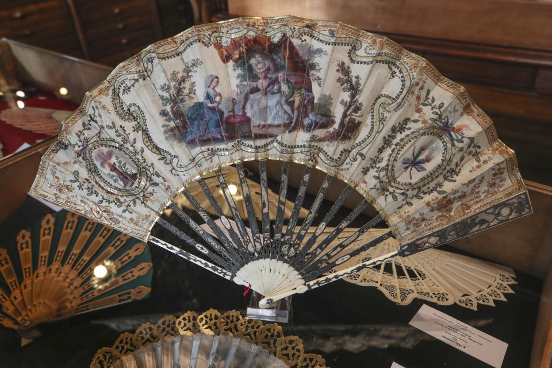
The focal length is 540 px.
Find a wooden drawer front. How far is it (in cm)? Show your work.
Pixel: (118, 29)
Edges: (84, 37), (150, 20)
Size in pixels = sqrt((150 - 84)^2 + (37 - 20)^2) = 68 px
Physical size: about 26.0 cm
Depth = focal length * physical size / size in pixels = 540 * 26.0 / 68 = 206.5 cm
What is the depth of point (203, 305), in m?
0.869
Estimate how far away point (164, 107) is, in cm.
77.6
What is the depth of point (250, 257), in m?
0.798
